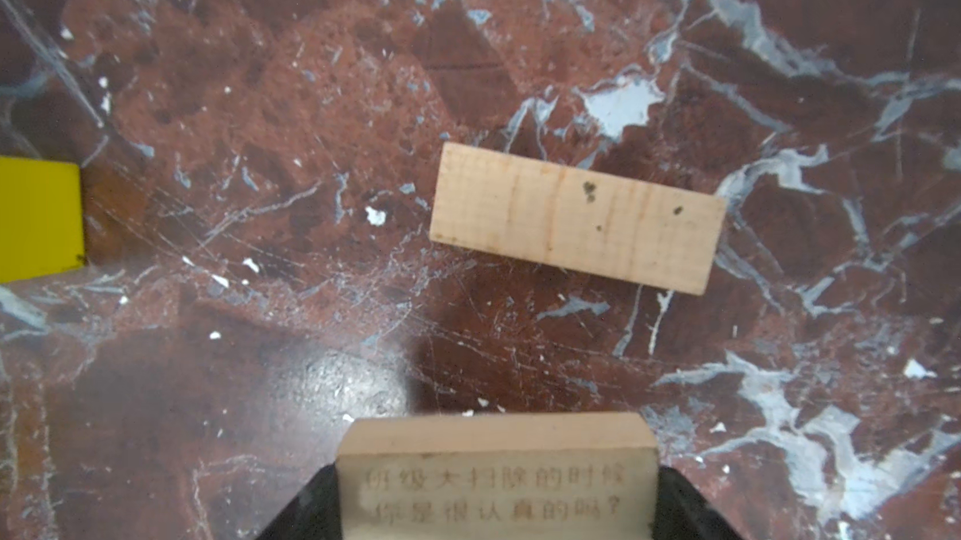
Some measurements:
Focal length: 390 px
What is the longest dimension of the engraved tan plank at column 608, row 225 (m)?
Answer:
Measured end to end, the engraved tan plank at column 608, row 225 is approximately 0.07 metres.
